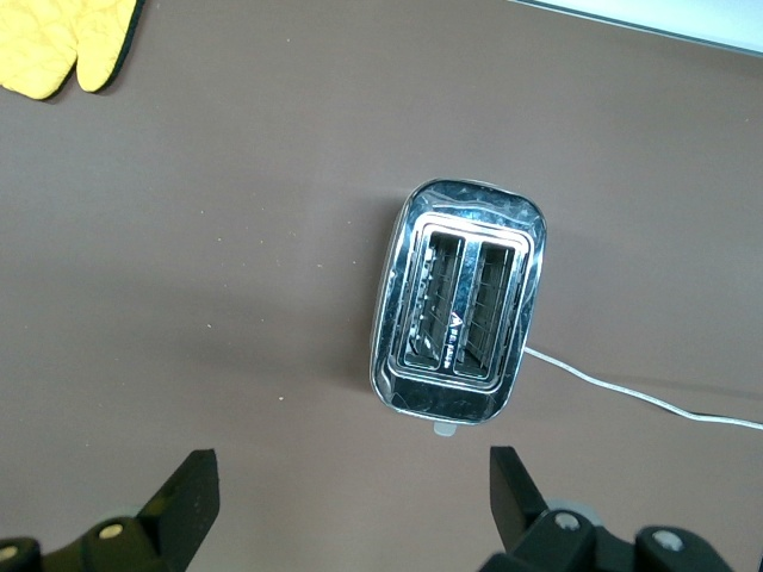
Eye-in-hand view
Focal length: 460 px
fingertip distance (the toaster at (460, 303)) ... 31.5 centimetres
